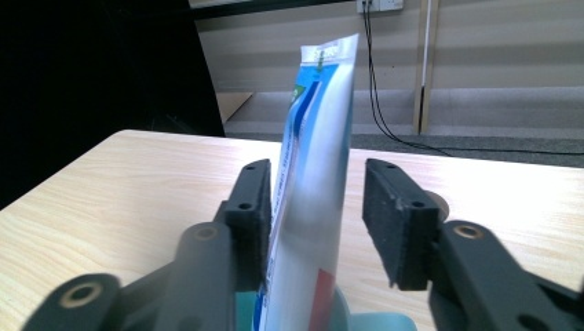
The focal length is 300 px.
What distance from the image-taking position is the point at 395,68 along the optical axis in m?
1.39

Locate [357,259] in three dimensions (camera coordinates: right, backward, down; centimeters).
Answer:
(5.8, -26.4, 8.4)

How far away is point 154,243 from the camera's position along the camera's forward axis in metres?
0.33

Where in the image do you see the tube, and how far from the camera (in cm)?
(313, 186), 9.9 cm

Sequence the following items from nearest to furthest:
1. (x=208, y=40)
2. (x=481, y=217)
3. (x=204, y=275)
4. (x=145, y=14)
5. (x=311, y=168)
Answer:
(x=204, y=275) < (x=311, y=168) < (x=481, y=217) < (x=145, y=14) < (x=208, y=40)

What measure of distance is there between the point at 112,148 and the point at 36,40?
945 millimetres

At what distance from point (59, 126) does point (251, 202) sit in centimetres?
145.2

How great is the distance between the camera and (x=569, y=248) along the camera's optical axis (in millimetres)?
237

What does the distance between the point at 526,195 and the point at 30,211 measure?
0.61 metres

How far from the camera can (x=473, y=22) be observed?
3.818 ft

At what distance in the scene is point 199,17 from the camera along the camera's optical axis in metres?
1.10

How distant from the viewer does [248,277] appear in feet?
0.26

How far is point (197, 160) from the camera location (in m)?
0.45

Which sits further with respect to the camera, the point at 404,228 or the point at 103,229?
the point at 103,229

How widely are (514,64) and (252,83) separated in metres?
1.22

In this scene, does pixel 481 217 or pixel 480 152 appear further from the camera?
pixel 480 152

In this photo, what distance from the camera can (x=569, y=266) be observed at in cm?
22.6

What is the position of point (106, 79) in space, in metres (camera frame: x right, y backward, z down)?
(-0.836, -1.346, -0.388)
